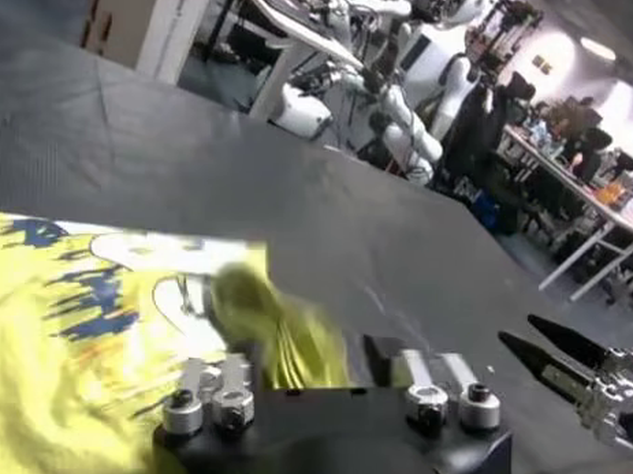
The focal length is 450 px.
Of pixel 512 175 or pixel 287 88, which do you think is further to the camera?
pixel 512 175

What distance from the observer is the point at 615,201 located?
10.446 ft

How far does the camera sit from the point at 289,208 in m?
0.469

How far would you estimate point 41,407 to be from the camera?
0.557 ft

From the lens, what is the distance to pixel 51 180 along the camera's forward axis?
0.995 feet

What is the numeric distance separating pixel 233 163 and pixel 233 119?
0.112 meters

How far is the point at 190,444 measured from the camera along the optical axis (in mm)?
140

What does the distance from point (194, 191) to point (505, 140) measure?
3723 millimetres

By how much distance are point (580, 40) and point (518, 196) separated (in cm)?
248.5

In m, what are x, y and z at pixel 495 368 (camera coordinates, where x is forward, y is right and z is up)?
(0.459, 0.181, -0.133)

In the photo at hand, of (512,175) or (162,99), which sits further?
(512,175)

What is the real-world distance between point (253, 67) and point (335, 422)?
392.0 cm

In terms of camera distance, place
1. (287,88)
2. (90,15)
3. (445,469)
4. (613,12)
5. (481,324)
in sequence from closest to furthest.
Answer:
(445,469) → (481,324) → (90,15) → (287,88) → (613,12)

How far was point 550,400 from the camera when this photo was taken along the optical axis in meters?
0.472

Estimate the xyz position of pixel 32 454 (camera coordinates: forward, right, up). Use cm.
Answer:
(16.1, -10.6, -8.1)

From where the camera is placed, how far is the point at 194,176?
0.412 m

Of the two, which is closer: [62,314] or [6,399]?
[6,399]

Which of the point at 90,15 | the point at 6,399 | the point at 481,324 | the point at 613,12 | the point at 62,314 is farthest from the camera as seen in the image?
the point at 613,12

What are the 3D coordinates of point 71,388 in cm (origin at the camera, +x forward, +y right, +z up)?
(18.0, -10.1, -6.3)

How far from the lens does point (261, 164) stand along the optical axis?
0.507 m

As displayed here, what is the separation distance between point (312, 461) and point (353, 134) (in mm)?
3889

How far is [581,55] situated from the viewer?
4.665m

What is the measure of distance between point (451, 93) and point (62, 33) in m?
2.036
